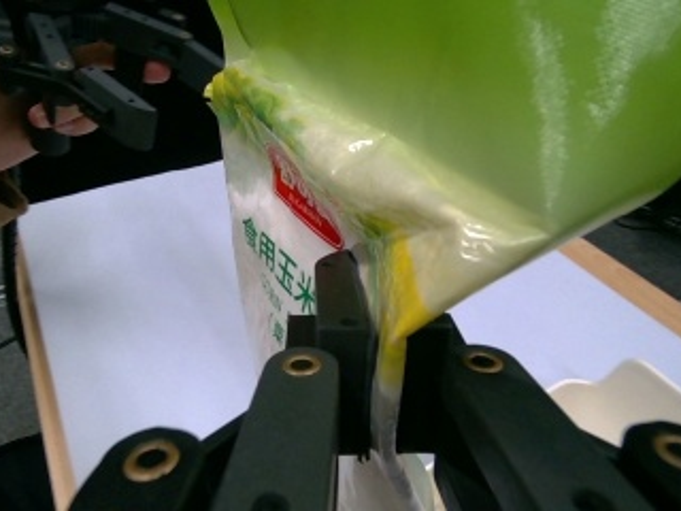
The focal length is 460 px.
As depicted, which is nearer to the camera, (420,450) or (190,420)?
(420,450)

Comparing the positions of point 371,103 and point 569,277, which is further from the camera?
point 569,277

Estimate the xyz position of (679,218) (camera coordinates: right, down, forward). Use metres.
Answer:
(1.266, -0.139, 1.764)

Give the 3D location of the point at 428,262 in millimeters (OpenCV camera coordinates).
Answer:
(13, 1, 70)

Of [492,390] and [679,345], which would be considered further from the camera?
[679,345]

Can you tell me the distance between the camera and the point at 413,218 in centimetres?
7.3

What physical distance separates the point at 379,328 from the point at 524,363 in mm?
374

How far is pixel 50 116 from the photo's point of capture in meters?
0.246

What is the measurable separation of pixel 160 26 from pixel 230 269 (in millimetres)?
250

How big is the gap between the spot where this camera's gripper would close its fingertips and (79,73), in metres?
0.183

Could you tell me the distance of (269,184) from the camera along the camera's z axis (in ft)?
0.462

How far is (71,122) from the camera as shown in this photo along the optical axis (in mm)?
274

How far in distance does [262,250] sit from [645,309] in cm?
48.1

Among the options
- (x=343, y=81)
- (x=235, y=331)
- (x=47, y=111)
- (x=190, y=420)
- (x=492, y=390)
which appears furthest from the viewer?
(x=235, y=331)

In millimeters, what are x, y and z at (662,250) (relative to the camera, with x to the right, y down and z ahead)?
(1163, -19, 1705)

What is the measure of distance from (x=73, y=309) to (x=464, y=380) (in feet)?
1.413

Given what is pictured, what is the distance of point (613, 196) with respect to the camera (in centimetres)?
5.8

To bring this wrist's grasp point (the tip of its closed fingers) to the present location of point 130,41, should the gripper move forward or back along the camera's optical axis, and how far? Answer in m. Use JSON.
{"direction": "forward", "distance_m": 0.151}

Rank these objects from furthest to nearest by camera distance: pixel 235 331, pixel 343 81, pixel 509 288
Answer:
pixel 509 288 → pixel 235 331 → pixel 343 81

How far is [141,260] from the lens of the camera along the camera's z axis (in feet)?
1.516

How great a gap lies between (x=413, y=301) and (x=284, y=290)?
82mm

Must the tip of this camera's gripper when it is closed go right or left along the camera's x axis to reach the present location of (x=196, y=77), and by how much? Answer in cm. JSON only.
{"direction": "left", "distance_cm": 9.1}

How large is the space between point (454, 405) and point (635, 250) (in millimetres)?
1932

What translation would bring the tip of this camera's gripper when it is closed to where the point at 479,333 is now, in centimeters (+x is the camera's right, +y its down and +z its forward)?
(12.3, 6.5, 31.7)

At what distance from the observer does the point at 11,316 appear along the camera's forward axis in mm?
452

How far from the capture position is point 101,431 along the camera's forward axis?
0.329m

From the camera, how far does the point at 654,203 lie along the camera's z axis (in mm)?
1830
